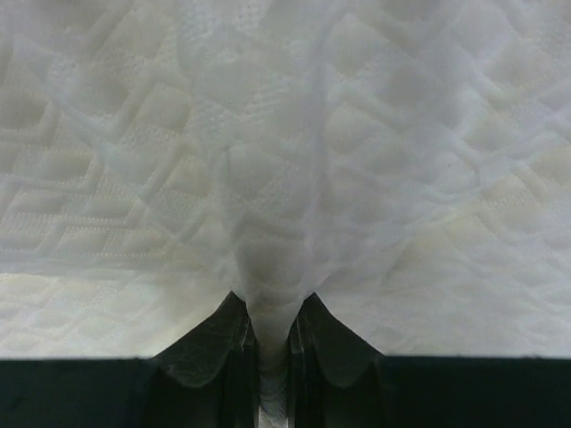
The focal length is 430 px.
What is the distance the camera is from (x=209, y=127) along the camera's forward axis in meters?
0.119

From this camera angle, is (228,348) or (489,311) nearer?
(228,348)

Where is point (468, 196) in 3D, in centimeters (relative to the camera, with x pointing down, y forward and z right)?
(-0.5, 13.2, 5.6)

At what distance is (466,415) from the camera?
0.030 meters

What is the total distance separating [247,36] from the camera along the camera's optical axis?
0.352 feet

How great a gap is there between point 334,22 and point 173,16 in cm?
4.0

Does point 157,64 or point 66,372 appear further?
point 157,64

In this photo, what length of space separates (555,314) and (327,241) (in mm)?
90

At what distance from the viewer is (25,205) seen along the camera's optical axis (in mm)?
127

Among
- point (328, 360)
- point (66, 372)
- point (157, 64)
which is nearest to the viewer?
point (66, 372)

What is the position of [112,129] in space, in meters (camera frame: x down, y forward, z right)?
(-0.024, 0.119, -0.049)

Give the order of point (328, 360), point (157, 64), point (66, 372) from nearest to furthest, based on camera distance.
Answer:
1. point (66, 372)
2. point (328, 360)
3. point (157, 64)

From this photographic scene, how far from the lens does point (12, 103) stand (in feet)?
0.373

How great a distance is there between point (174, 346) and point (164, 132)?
6.3 centimetres

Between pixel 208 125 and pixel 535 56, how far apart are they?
8.5cm

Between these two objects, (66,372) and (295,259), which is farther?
(295,259)

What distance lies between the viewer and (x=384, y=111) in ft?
0.380

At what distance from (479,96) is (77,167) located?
11.4 centimetres

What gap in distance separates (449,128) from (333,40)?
1.56 inches

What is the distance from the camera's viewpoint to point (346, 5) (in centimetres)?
10.5

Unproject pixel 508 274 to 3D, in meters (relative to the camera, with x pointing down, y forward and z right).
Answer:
(0.020, 0.144, 0.075)

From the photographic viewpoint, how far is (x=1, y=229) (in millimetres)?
130

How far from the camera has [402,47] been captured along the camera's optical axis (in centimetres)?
10.9
